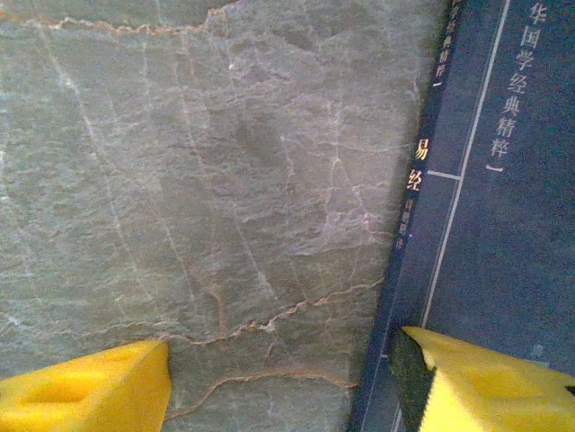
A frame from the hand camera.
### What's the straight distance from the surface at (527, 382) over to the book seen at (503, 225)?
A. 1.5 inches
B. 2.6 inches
A

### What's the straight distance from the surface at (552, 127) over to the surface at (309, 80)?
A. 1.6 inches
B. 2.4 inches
B

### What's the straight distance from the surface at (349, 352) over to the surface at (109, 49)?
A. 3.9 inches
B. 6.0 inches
A

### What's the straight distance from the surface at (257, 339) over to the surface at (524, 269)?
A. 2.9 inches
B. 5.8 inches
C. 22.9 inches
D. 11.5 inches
A

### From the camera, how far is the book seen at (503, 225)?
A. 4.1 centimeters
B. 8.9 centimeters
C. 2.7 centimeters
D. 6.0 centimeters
B

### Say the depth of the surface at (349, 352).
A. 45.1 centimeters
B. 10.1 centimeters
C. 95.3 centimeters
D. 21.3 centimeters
B

